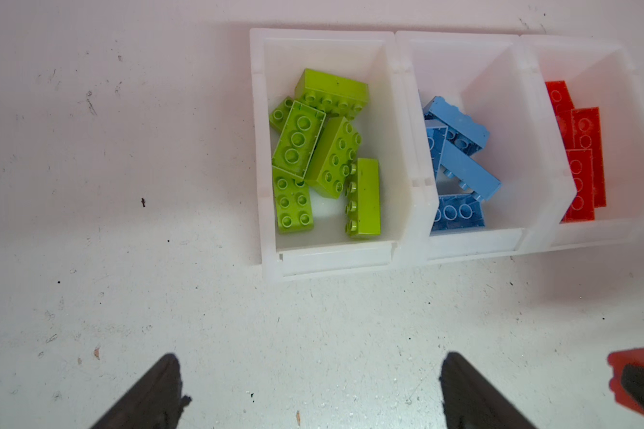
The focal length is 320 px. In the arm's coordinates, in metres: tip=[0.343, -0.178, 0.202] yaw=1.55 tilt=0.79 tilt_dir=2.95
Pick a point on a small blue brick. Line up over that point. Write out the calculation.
Small blue brick: at (477, 180)
Where the gripper would land: (269, 328)
Offset right in the picture ~ 0.180 m
Offset up in the picture ~ 0.117 m
Picture right, in the arm's axes = (cos(yaw), sin(yaw)) = (cos(1.55), sin(1.55)) = (0.021, 1.000)
Picture up, in the arm's axes = (-sin(yaw), cos(yaw)) = (-1.000, 0.021)
Move = offset right * picture right + offset up * picture up = 0.180 * (0.021, 1.000) + 0.117 * (-1.000, 0.021) = (-0.113, 0.182) m
New position = tip + move = (0.343, -0.178) + (-0.113, 0.182) = (0.230, 0.004) m
Length of the move = sqrt((-0.113)**2 + 0.182**2) = 0.214 m
Already lined up (within 0.02 m)? 0.214 >= 0.02, so no
